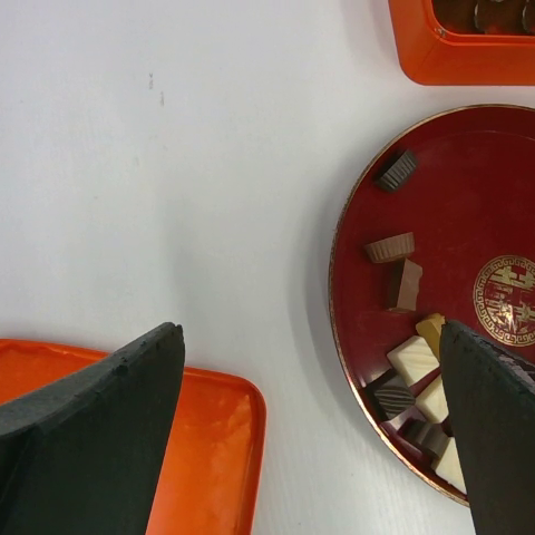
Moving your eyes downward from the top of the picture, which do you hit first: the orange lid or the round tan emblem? The round tan emblem
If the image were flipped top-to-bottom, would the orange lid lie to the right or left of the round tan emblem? Left
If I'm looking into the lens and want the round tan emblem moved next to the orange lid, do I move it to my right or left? Right
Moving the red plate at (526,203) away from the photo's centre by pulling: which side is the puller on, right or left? Right
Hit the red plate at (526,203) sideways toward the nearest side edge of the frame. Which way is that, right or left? Right
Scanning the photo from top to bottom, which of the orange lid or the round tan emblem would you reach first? The round tan emblem
